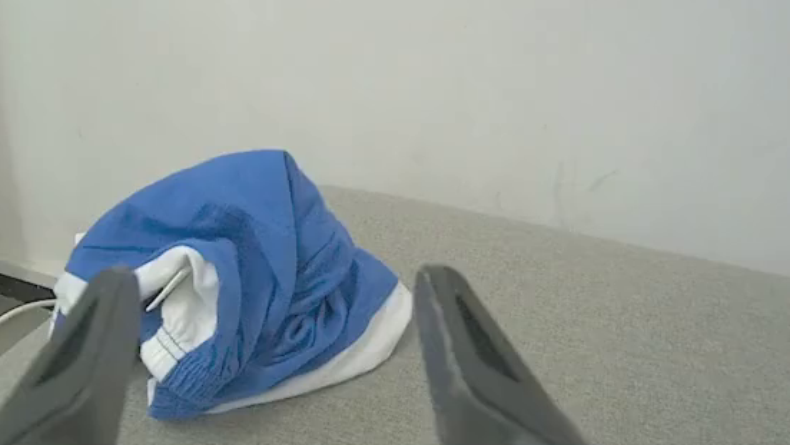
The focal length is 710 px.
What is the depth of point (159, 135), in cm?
89.3
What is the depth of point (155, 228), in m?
0.360
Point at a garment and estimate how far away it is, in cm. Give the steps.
Position in the image: (278, 305)
Edges: (138, 192), (310, 389)
Size in pixels = √((310 - 138)² + (389 - 192)²) = 262 px
Real size ≈ 13.3 cm
Distance from the camera = focal length × real size / size in pixels = 710 × 13.3 / 262 = 36.0 cm
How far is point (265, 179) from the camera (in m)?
0.355
